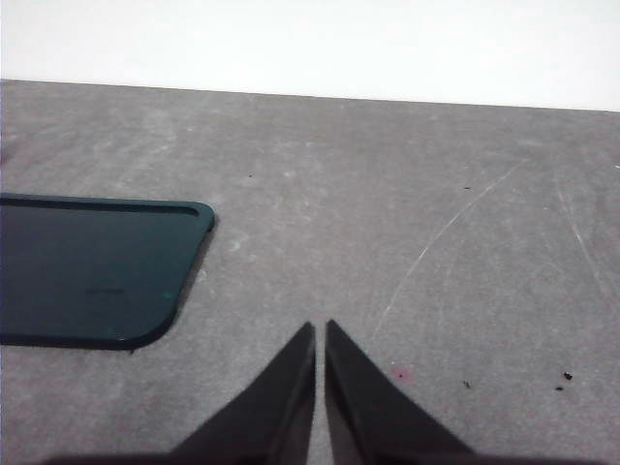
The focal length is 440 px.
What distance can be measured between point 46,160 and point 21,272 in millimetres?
204

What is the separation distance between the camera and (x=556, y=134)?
0.590 m

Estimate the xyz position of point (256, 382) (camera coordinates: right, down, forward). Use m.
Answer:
(-0.012, 0.030, 0.088)

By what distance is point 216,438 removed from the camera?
0.070 m

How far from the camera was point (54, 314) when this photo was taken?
0.275 meters

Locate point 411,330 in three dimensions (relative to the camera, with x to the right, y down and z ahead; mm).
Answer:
(60, 64, 280)

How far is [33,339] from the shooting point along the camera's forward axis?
0.256 m

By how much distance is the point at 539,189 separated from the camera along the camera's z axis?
453mm

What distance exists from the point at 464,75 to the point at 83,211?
550 millimetres

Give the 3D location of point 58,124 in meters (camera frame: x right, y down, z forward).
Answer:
(-0.325, -0.134, 0.550)

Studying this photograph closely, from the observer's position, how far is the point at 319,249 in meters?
0.351

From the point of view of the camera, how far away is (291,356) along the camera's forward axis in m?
0.099

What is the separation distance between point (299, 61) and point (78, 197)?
1.277 feet

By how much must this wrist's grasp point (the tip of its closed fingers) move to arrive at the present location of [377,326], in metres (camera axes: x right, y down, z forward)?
(0.037, 0.032, 0.159)

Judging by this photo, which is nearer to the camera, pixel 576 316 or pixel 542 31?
pixel 576 316

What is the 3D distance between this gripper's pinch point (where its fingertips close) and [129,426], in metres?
0.151

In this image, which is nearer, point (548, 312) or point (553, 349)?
point (553, 349)

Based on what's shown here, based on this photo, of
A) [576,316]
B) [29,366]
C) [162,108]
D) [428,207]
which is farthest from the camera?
[162,108]

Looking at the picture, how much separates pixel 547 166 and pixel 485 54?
230mm

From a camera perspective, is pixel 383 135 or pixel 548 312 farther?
pixel 383 135

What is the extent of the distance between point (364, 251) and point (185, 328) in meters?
0.150

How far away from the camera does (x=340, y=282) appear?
0.318m

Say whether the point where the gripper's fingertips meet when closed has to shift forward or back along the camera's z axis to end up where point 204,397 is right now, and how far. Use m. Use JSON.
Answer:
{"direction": "forward", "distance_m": 0.111}

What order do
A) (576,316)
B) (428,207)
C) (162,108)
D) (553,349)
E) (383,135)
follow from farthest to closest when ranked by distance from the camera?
(162,108) > (383,135) > (428,207) > (576,316) > (553,349)

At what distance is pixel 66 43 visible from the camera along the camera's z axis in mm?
660

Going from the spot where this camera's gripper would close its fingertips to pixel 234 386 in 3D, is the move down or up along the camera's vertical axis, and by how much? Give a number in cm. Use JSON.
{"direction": "down", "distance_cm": 5.6}

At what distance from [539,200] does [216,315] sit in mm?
333
